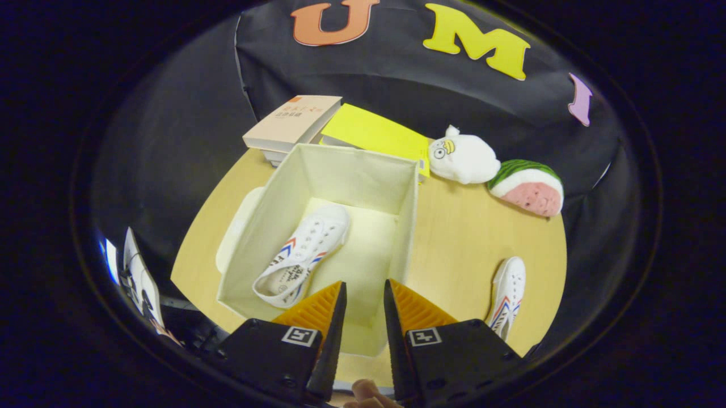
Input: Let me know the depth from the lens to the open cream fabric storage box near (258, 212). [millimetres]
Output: The depth is 196 millimetres.
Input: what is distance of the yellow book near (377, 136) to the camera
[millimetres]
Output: 394 millimetres or so.
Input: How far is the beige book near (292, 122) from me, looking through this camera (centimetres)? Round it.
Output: 35 centimetres from the camera.
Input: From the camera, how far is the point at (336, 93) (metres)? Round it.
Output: The point at (336, 93) sits about 0.47 metres away.
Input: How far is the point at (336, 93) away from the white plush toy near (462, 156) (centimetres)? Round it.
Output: 45 centimetres
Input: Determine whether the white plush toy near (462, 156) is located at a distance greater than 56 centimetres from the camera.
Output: No
